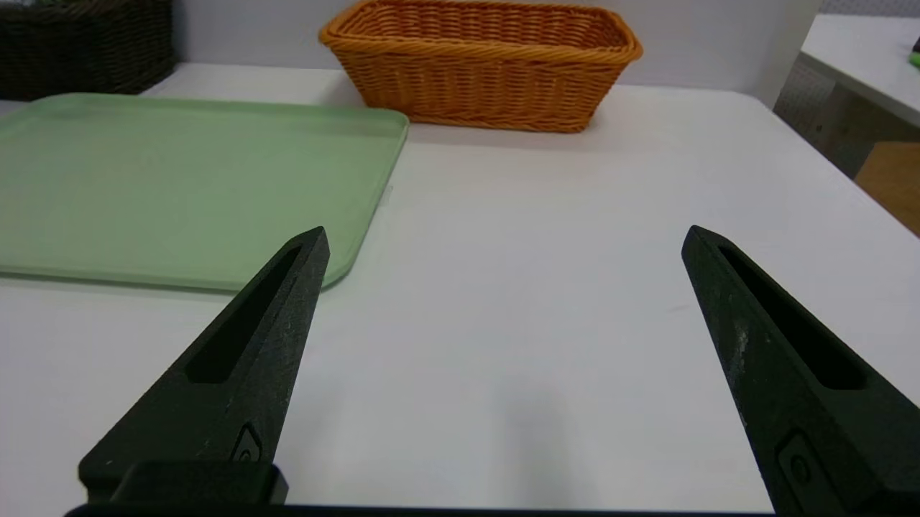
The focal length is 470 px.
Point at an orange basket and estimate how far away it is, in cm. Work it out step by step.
Position in the image: (481, 64)
Edges: (336, 56), (621, 72)
Size in the image = √((621 − 336)² + (72 − 56)²) = 285 px
True size ≈ 25.3 cm
Distance = focal length × true size / size in the image = 470 × 25.3 / 285 = 41.7 cm
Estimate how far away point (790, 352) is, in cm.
7.7
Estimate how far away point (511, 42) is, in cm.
54.5
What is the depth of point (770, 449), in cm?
8.1
